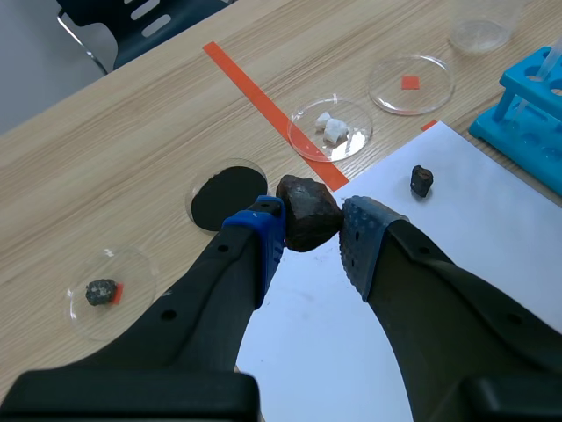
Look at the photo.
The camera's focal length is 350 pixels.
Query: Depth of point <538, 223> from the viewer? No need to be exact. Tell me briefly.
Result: It's roughly 29 centimetres from the lens.
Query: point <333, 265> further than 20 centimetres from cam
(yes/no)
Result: yes
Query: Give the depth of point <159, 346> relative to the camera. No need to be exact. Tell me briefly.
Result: It's 7 centimetres away.
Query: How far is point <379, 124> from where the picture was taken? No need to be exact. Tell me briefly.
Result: Maybe 37 centimetres.
